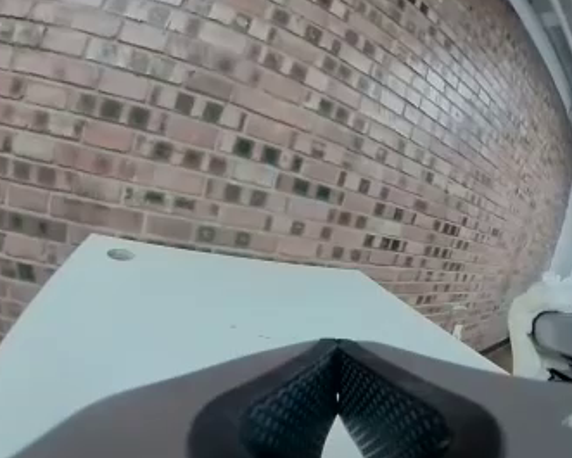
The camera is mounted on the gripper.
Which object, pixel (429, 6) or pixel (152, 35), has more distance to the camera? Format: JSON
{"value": "pixel (429, 6)"}
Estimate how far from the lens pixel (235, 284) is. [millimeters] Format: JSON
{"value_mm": 560}
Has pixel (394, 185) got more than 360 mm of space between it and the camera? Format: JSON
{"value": true}
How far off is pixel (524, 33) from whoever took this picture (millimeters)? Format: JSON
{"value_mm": 940}
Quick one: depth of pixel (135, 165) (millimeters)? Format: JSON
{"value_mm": 577}
